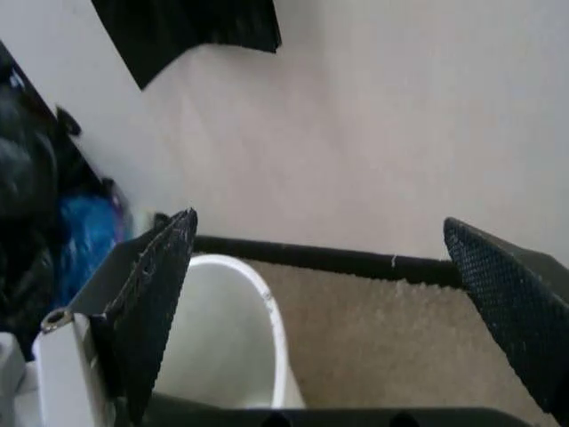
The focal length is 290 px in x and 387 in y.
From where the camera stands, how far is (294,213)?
0.601 meters

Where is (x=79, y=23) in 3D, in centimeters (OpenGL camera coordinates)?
(-36.5, 26.4, -51.8)

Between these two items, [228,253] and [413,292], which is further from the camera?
[228,253]

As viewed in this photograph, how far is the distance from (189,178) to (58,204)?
1.130 feet

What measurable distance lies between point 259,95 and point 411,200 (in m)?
0.284

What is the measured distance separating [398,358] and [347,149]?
0.930 feet

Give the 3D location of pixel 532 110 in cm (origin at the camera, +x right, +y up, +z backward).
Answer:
(30.4, 9.7, -34.3)

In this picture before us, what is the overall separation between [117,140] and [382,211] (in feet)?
1.999

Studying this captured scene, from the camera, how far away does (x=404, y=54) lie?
35.9cm

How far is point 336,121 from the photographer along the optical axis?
0.448 metres

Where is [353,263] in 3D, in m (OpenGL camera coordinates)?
(0.151, -0.072, -0.599)

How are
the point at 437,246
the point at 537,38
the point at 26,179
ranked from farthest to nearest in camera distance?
the point at 26,179
the point at 437,246
the point at 537,38

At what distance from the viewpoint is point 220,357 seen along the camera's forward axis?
0.444 metres

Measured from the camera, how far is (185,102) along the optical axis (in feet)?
1.751

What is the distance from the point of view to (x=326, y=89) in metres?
0.423

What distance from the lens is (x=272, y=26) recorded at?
31.0cm

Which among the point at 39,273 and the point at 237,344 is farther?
the point at 39,273

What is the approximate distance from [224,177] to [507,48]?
1.582ft

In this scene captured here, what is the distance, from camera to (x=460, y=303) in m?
0.510

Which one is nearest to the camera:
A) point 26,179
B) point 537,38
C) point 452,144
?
point 537,38

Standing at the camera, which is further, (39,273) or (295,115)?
(39,273)

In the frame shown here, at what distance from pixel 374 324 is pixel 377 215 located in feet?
0.506

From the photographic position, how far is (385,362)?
0.500 meters
